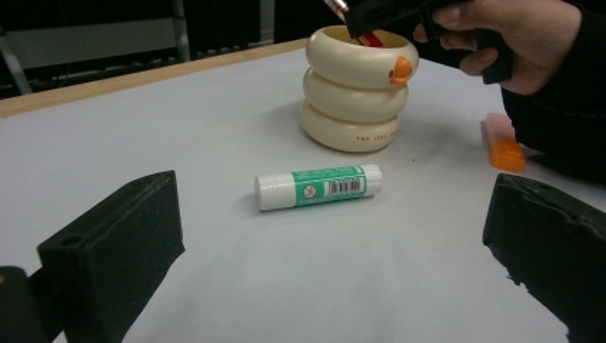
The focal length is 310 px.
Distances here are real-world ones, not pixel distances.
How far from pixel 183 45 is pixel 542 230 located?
6.222 ft

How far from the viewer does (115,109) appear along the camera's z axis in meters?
0.33

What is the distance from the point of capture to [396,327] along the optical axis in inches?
6.57

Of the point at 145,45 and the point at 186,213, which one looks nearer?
the point at 186,213

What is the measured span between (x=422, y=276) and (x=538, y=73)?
19.7 centimetres

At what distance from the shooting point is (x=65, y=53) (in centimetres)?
138.7

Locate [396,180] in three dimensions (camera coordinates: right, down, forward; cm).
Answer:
(8.3, 0.8, 27.5)

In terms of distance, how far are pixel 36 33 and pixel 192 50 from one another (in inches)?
42.58

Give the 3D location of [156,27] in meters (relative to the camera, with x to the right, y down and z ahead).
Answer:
(-0.761, -0.749, 1.603)

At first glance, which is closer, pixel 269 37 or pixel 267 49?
pixel 267 49

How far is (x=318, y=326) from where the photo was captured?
163mm

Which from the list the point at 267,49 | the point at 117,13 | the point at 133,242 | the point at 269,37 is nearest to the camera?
the point at 133,242

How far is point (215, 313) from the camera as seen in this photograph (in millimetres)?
164

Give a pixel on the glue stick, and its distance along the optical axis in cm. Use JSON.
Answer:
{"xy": [319, 187], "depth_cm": 22.6}

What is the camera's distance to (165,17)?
1616 millimetres

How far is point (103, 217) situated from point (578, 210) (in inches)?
3.84

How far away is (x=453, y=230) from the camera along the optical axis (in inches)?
9.10

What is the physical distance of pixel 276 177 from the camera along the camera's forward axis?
8.77 inches
